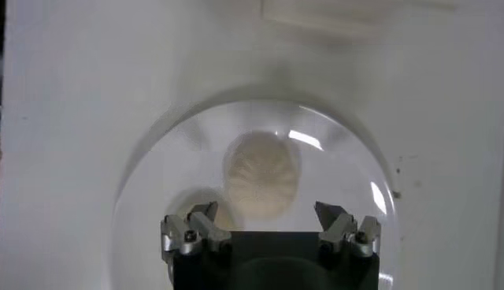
what is distance of the baozi seen at (261, 175) to the camera
(Unit: inches) Return JSON.
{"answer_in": 11.3}
Is the baozi seen at (261, 175) more than 8 in in width? Return JSON.
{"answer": false}
